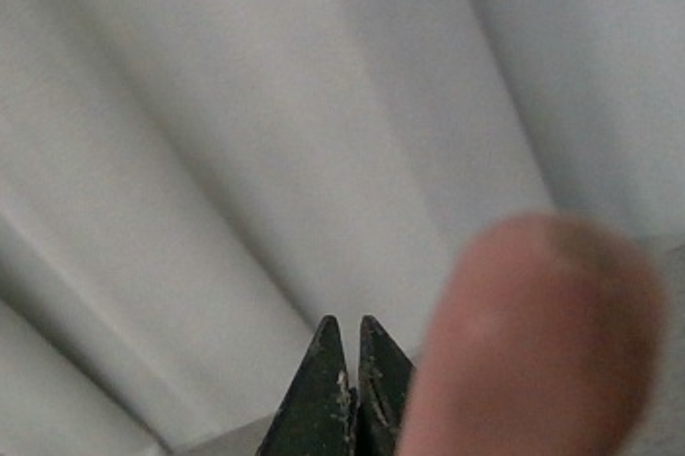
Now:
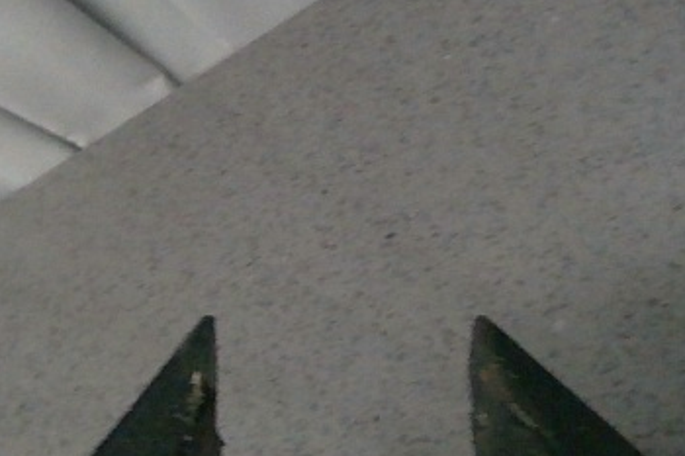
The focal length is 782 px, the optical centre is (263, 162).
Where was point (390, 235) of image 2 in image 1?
out of view
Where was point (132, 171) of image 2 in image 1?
out of view
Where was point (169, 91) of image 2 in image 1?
out of view
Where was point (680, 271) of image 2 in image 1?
out of view
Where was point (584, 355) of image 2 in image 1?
out of view
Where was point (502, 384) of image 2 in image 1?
on the gripper
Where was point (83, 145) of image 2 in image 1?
out of view
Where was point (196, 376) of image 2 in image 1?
on the gripper
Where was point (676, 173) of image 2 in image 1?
out of view
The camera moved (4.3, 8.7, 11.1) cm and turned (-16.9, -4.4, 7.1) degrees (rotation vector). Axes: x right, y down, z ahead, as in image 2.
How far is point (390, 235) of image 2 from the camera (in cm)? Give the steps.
Same point in image 1: out of view, so can't triangulate
Depth by eye ≈ 33.9 cm
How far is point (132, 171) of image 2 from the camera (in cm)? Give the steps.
Same point in image 1: out of view, so can't triangulate
Depth by eye ≈ 46.4 cm
